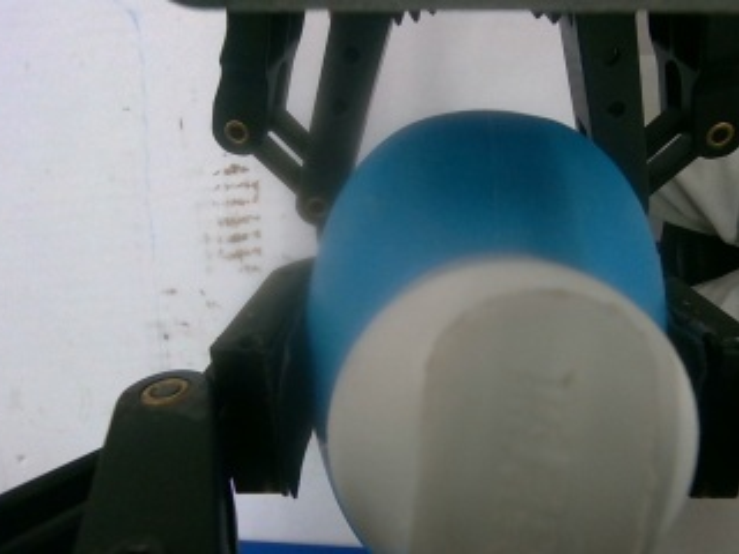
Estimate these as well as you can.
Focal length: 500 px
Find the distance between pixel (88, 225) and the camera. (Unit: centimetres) 36.1 centimetres
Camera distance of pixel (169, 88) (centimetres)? 34.2 centimetres
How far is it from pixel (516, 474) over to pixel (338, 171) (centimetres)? 7.2 centimetres
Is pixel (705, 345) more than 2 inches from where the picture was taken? yep
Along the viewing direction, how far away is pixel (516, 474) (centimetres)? 5.7 centimetres
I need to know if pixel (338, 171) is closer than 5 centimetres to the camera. nope
